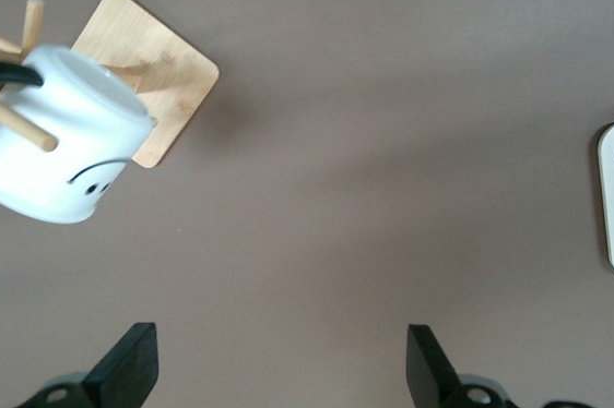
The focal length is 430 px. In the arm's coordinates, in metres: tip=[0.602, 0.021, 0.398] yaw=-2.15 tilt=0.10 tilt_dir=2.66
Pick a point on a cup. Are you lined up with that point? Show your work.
Cup: at (59, 88)
Spot straight below the gripper: (298, 178)
Error right in the image ≈ -0.126 m
Error up in the image ≈ 0.105 m
Image right, in the arm's axes = (cos(yaw), sin(yaw)) = (cos(-2.15), sin(-2.15)) = (-0.547, -0.837)
Image up, in the arm's axes = (-sin(yaw), cos(yaw)) = (0.837, -0.547)
Move = error right × image right + error up × image up = -0.126 × (-0.547, -0.837) + 0.105 × (0.837, -0.547) = (0.157, 0.048) m
Target = tip + move = (0.602, 0.021) + (0.157, 0.048) = (0.759, 0.069) m
Distance to move = √(0.157² + 0.048²) = 0.164 m
Lined up (within 0.02 m)? 0.164 ≥ 0.02, so no
